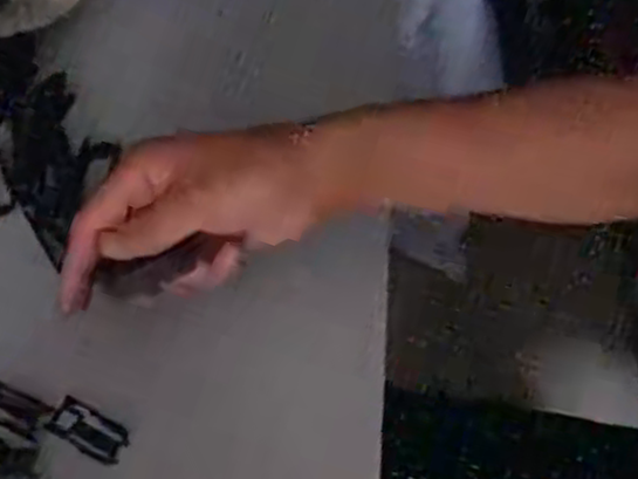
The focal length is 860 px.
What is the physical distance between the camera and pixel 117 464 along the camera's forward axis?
15.77 inches

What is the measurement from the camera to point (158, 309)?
16.41 inches

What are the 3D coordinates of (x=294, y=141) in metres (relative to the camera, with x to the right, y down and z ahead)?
(-0.012, -0.048, 0.417)

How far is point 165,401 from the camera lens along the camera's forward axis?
0.41 meters

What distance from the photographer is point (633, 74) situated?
0.38m

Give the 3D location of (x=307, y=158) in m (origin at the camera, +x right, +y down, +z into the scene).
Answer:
(-0.006, -0.039, 0.418)

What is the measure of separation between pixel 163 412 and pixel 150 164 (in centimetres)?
12.0

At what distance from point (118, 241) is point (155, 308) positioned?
0.04 metres

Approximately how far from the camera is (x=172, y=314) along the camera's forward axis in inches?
16.40

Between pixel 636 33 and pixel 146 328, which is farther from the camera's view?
pixel 146 328

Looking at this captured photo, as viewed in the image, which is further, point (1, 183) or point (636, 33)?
point (1, 183)

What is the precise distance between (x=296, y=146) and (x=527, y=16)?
4.73 inches

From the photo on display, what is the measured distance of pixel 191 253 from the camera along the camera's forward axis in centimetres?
41.4

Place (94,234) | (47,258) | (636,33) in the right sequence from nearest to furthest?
(636,33) < (94,234) < (47,258)

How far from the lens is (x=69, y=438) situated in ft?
1.32

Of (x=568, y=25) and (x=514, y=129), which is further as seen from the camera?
(x=514, y=129)

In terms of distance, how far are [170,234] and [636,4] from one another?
0.744 ft

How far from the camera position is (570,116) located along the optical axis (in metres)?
0.41

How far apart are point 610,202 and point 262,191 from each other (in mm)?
175

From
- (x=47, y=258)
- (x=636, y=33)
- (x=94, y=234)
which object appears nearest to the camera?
(x=636, y=33)

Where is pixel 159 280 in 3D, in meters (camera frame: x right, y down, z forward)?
(-0.078, 0.020, 0.416)

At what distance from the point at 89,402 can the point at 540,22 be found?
271 millimetres

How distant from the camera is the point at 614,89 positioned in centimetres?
39.1
